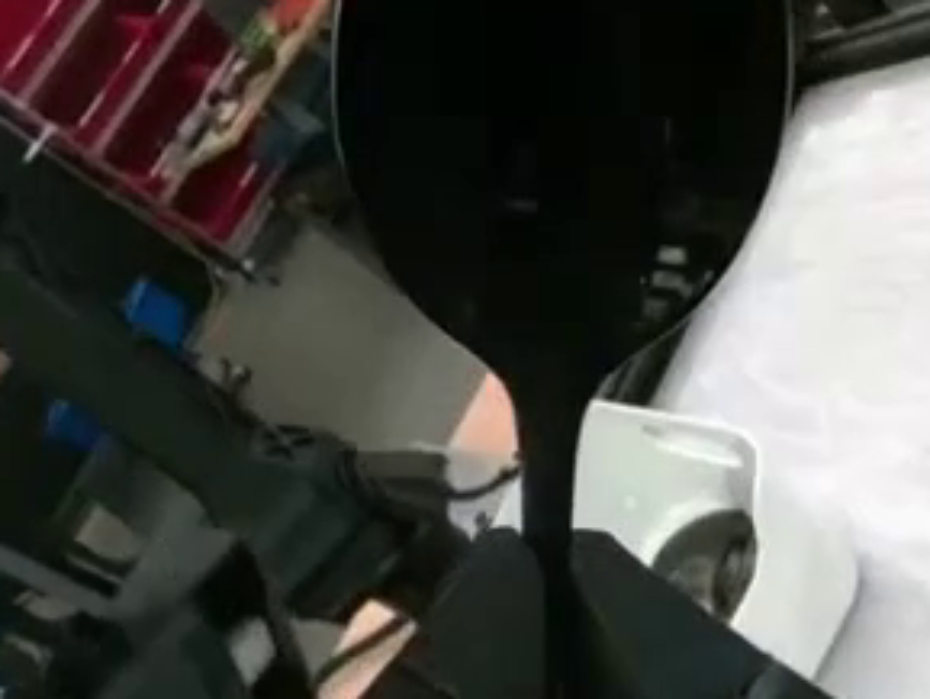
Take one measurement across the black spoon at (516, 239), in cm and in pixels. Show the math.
True size: about 3.9 cm
Edges: (374, 239), (741, 239)
Size in the image = 741 - 374 = 367 px
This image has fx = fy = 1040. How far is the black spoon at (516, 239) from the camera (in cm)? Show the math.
Distance from the camera = focal length * true size / size in the image = 1040 * 3.9 / 367 = 11.1 cm
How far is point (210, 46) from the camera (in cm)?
404.7
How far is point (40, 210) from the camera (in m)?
3.933
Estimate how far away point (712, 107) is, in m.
0.108
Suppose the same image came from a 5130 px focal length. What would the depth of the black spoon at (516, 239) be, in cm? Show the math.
Distance from the camera = focal length * true size / size in the image = 5130 * 3.9 / 367 = 54.5 cm
